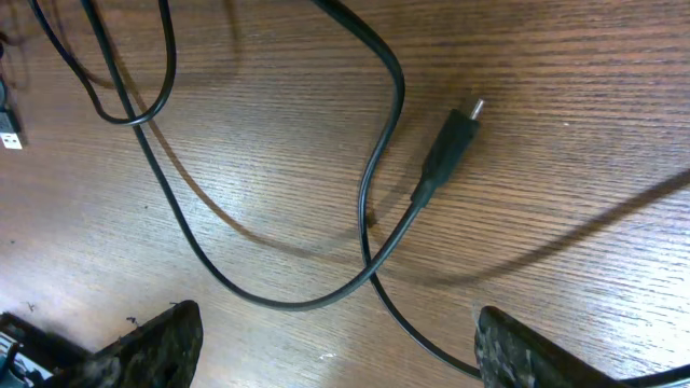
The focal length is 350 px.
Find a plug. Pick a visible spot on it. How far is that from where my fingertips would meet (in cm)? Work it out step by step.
Where the fingertips would meet: pixel (341, 321), depth ≈ 9.5 cm
Plug: pixel (460, 127), depth ≈ 11.6 cm
Forward = object depth - fingertip depth = 11.6 - 9.5 = 2.1 cm
Right of the fingertips ≈ 4.0 cm
Down from the fingertips ≈ -5.6 cm
Distance = √(forward² + right² + down²) = √(2.1² + 4.0² + (-5.6)²) = 7.2 cm
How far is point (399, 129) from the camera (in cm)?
12.9
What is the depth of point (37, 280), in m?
0.369
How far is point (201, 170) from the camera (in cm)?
18.7
